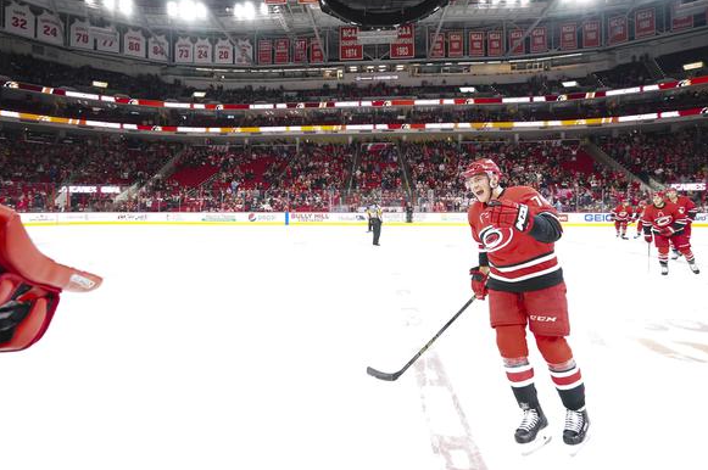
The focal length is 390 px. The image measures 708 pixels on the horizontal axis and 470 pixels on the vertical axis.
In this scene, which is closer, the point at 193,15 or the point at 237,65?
the point at 193,15

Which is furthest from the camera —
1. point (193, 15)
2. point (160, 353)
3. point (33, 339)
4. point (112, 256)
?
point (193, 15)

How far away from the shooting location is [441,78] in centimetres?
3170

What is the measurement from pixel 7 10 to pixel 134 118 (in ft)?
30.1

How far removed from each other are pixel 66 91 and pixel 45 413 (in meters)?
30.7

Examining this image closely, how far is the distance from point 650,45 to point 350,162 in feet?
74.6

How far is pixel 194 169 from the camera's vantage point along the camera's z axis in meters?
29.8

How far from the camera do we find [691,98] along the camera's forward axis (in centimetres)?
2528

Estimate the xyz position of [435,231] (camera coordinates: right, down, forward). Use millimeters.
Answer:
(3537, -141, 17017)

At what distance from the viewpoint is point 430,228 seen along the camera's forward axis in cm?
1870

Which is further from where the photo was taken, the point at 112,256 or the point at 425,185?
the point at 425,185

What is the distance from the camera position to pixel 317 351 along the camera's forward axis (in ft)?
12.5

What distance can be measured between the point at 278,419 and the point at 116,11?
31134 mm

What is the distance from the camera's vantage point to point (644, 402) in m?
2.83

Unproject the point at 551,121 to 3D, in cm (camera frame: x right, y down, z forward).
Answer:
(1397, -808, 2768)

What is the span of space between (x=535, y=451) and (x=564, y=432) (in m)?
0.22

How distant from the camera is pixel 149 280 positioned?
6.93 m

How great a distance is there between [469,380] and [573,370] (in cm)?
92

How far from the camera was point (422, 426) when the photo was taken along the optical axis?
254 centimetres

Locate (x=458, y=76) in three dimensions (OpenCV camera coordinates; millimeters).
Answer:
(8472, -12868, 31517)

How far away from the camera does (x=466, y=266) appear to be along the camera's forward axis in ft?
28.1

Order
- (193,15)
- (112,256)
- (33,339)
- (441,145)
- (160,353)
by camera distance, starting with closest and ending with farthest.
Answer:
1. (33,339)
2. (160,353)
3. (112,256)
4. (193,15)
5. (441,145)

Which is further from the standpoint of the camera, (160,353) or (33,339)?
(160,353)
